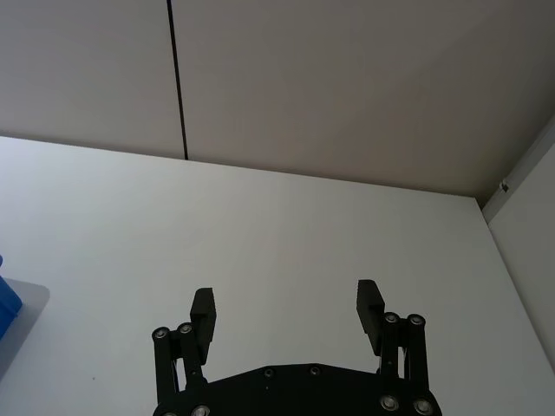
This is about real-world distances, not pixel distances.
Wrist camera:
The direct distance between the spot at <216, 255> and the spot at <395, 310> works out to two hundred one millimetres.
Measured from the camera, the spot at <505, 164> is four hundred forty-four millimetres away.
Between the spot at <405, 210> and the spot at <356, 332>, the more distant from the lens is the spot at <405, 210>.
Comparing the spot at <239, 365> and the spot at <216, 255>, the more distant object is the spot at <216, 255>.
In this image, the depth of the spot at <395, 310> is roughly three hundred fifty-five millimetres.
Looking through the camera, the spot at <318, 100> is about four hundred eight millimetres away.
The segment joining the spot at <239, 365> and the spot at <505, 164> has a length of four hundred twelve millimetres.
